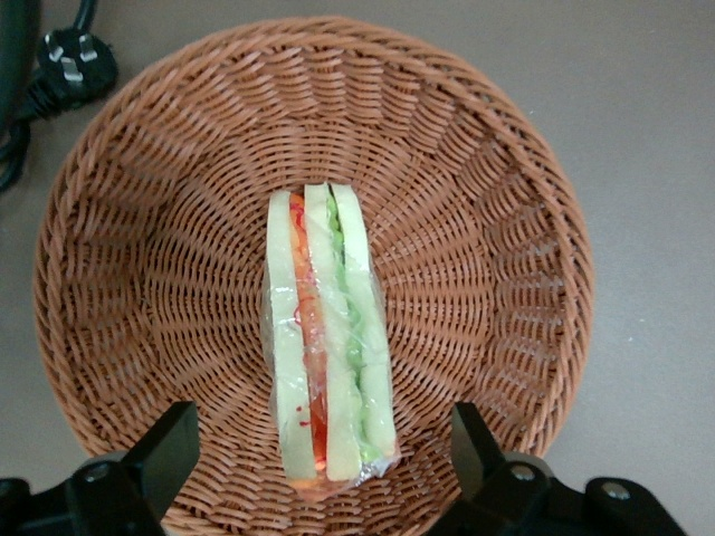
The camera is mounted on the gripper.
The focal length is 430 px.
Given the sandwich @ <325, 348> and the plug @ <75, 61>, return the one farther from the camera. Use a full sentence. For the sandwich @ <325, 348> versus the plug @ <75, 61>, the deeper object is the plug.
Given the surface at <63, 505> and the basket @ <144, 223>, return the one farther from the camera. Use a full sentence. For the surface at <63, 505> versus the basket @ <144, 223>, the deeper object is the basket @ <144, 223>.
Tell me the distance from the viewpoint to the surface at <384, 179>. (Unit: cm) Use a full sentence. The z-distance from the camera to the surface at <384, 179> is 25.5cm.
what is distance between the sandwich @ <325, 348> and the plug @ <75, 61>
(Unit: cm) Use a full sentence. The estimated distance from the plug @ <75, 61> to the sandwich @ <325, 348> is 21.6cm.
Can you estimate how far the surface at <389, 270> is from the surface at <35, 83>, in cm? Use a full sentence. Taking depth into account, the surface at <35, 83> and the surface at <389, 270> are 23.0cm apart.
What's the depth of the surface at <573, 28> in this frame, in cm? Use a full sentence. The surface at <573, 28> has a depth from the camera of 26.0cm.
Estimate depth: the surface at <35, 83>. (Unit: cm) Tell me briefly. The scene depth at the surface at <35, 83> is 24.7cm.
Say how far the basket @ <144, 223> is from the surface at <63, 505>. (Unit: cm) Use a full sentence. As the crow flies, the basket @ <144, 223> to the surface at <63, 505> is 18.9cm.
